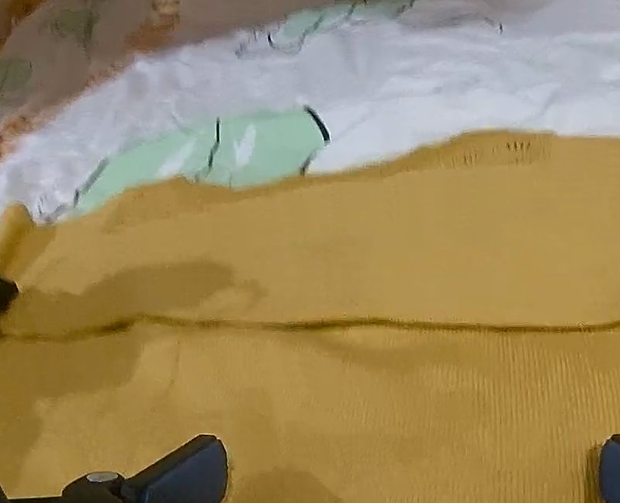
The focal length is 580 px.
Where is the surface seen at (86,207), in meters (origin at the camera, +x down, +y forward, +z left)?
(-0.034, 0.400, 0.164)

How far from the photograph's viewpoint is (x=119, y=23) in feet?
3.274

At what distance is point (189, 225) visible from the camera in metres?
0.293

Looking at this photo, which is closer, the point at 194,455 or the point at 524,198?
the point at 194,455

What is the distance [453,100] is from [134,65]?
0.610m

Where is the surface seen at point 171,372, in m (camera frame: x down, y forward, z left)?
(0.040, 0.193, 0.049)

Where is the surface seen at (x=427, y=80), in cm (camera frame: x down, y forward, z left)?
(-12.1, 38.7, -7.9)

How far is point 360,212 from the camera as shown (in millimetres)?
248

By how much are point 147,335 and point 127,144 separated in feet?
0.976

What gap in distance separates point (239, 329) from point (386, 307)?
0.053 metres

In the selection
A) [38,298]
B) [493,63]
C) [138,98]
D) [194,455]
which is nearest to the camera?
[194,455]

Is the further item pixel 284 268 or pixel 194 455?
pixel 284 268

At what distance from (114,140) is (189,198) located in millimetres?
210

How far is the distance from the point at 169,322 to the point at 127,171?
0.231 metres

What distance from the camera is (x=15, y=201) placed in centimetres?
46.5

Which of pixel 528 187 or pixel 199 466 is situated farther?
pixel 528 187

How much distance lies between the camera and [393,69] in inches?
16.92

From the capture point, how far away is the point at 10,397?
217 millimetres

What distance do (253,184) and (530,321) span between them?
8.12 inches

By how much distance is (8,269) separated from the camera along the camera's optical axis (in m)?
0.348

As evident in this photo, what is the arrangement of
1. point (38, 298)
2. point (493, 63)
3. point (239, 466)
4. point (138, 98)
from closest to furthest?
point (239, 466) < point (38, 298) < point (493, 63) < point (138, 98)

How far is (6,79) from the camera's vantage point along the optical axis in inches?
31.85

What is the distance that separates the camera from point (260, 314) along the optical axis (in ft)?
0.667
